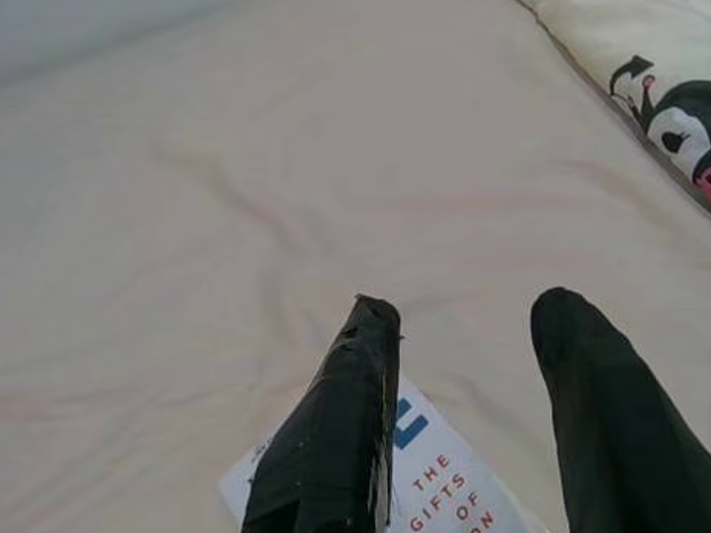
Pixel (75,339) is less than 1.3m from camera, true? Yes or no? Yes.
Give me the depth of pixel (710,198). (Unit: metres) It's 0.442m away.
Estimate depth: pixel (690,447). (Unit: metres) It's roughly 0.067m from the lens.
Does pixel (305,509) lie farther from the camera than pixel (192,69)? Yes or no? No.
